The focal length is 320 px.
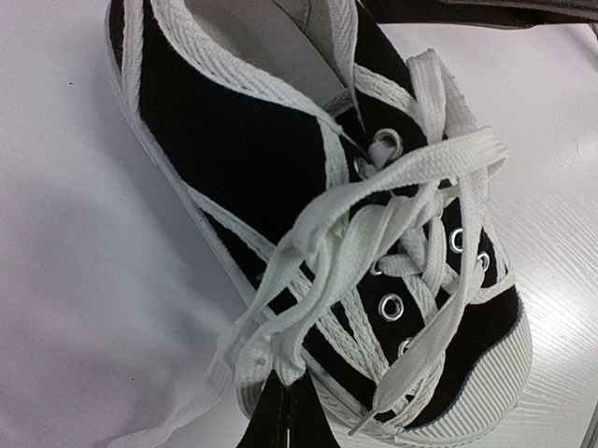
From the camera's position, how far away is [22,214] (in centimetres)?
10.5

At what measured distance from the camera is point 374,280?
0.085 metres

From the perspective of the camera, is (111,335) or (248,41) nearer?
(111,335)

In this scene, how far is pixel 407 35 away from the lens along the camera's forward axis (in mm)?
169

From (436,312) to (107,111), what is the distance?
15.1 cm

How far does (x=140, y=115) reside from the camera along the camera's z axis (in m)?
0.077

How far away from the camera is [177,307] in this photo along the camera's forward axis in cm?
11.6

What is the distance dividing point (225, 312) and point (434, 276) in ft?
0.257

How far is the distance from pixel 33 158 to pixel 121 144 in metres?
0.046

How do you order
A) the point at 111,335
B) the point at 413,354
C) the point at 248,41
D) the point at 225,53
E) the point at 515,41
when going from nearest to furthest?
1. the point at 225,53
2. the point at 413,354
3. the point at 111,335
4. the point at 248,41
5. the point at 515,41

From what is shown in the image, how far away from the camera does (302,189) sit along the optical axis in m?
0.072

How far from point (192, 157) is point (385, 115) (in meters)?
0.049

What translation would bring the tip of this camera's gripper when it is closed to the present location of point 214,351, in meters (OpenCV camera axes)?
(-0.030, 0.000, 0.023)

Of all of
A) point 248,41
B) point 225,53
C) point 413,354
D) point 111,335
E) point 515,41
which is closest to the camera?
point 225,53

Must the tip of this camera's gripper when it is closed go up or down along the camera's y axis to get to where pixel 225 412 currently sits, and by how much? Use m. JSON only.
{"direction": "down", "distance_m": 0.027}

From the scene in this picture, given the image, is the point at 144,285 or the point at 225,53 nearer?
the point at 225,53

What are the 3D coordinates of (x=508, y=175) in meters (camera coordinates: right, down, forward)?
(0.141, -0.028, 0.170)

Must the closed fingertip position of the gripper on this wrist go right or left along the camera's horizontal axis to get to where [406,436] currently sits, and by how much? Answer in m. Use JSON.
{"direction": "right", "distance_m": 0.042}

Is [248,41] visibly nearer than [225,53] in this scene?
No

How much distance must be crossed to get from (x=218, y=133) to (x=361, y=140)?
0.119ft

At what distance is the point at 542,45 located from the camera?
22.5 cm

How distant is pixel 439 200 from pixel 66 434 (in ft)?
0.564

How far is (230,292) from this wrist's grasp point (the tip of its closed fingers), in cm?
4.4

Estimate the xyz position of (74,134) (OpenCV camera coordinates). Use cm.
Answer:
(-9.6, -3.7, 11.6)

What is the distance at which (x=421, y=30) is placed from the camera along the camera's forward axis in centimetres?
17.4

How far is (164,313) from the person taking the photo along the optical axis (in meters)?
0.115

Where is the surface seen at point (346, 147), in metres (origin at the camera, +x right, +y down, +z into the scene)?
(0.014, -0.017, 0.075)
